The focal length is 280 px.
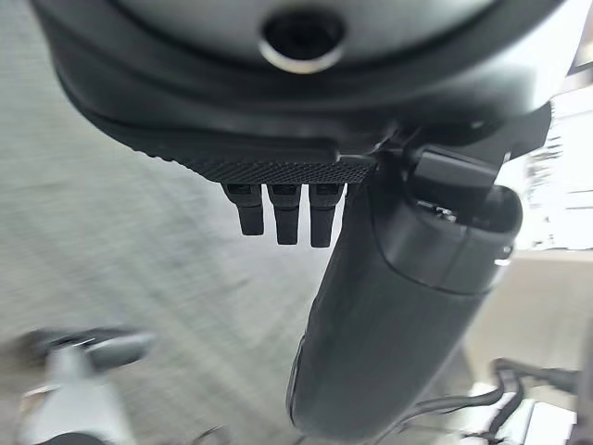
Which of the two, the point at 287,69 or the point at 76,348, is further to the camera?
the point at 76,348

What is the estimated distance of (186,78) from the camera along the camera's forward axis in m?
0.044

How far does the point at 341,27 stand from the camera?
0.131 feet

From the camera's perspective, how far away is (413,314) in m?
0.065

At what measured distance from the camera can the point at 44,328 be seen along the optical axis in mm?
458

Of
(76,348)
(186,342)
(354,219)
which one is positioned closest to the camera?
(354,219)

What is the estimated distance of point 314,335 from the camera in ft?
0.261

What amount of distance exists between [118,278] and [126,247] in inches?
2.32

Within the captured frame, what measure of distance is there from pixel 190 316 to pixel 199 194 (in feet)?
0.852

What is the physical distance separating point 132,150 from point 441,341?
597 mm

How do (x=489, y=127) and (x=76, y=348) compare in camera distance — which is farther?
(x=76, y=348)

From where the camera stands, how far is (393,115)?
0.050m

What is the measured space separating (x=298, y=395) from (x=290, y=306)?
69.0 cm

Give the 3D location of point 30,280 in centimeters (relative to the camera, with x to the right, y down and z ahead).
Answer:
(-44.6, 7.4, 44.4)

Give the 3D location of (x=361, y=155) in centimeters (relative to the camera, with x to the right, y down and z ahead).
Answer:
(1.1, -1.7, 6.1)

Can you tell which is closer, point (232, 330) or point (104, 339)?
point (104, 339)

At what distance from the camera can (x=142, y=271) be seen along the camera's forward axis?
0.537m

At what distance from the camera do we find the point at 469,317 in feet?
0.209

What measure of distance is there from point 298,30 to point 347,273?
0.162 feet

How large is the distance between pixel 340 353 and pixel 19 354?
61.6 centimetres

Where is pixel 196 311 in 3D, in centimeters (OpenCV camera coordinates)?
(-24.3, 16.8, 60.5)

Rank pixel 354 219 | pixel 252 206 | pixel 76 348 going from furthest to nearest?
pixel 76 348 > pixel 252 206 > pixel 354 219

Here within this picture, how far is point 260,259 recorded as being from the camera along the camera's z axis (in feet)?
2.273
